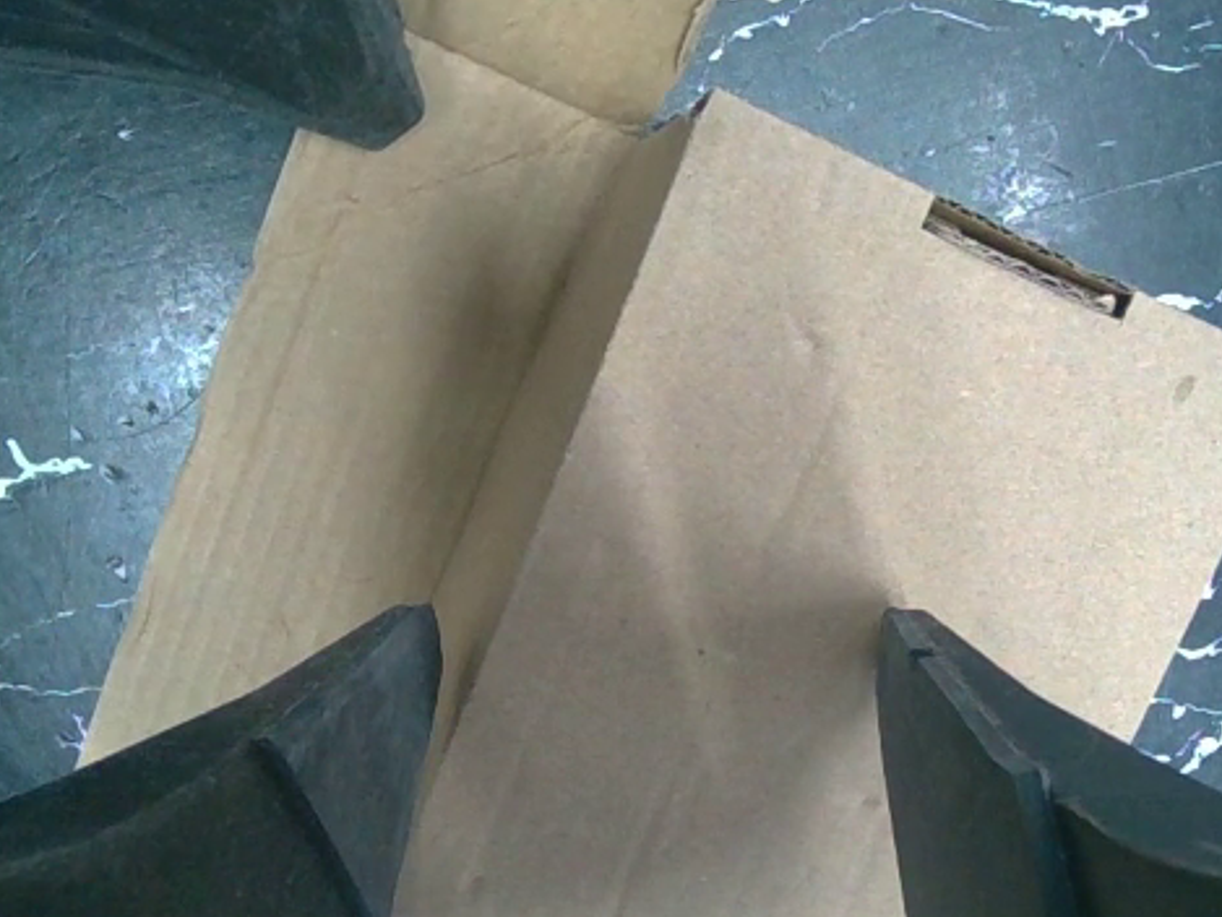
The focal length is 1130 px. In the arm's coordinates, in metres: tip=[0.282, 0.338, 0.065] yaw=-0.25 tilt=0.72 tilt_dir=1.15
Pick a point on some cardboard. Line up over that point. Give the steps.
Cardboard: pixel (663, 397)
Where the gripper would land: (648, 632)
Error right in the picture: about 0.002 m
Error up in the picture: about 0.032 m
Picture right, in the arm's axes = (cos(yaw), sin(yaw)) = (cos(-0.25), sin(-0.25)) = (0.969, -0.247)
Picture up, in the arm's axes = (-sin(yaw), cos(yaw)) = (0.247, 0.969)
Move = error right * picture right + error up * picture up = 0.002 * (0.969, -0.247) + 0.032 * (0.247, 0.969) = (0.010, 0.031) m
Goal = tip + move = (0.282, 0.338) + (0.010, 0.031) = (0.292, 0.369) m
Distance to move = sqrt(0.010^2 + 0.031^2) = 0.033 m
Lined up already (within 0.02 m)? 0.033 >= 0.02, so no
